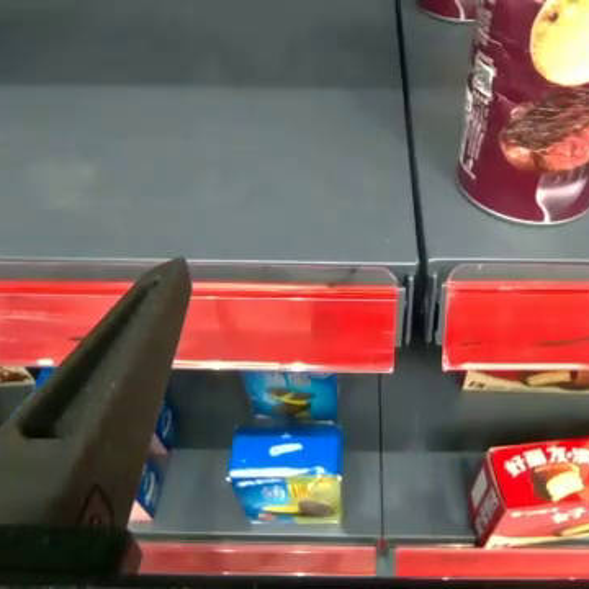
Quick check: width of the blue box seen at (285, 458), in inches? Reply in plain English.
The blue box seen at (285, 458) has a width of 3.4 inches.
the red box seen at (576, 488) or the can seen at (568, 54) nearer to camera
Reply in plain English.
Of the red box seen at (576, 488) and the can seen at (568, 54), the one in front from the camera's view is the can.
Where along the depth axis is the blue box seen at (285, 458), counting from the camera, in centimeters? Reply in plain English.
Measured from the camera, the blue box seen at (285, 458) is 42.8 centimeters away.
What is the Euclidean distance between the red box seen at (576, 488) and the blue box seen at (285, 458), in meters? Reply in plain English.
The direct distance between the red box seen at (576, 488) and the blue box seen at (285, 458) works out to 0.240 meters.
